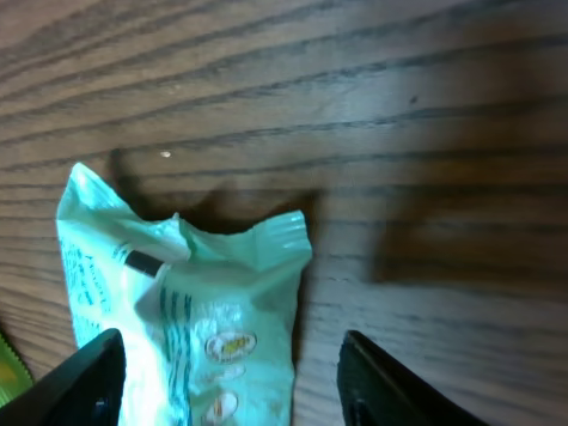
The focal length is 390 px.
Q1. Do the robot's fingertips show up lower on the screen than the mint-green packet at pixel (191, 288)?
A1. yes

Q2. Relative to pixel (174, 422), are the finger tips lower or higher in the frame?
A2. higher

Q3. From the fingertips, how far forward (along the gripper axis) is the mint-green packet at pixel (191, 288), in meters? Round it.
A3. about 0.01 m

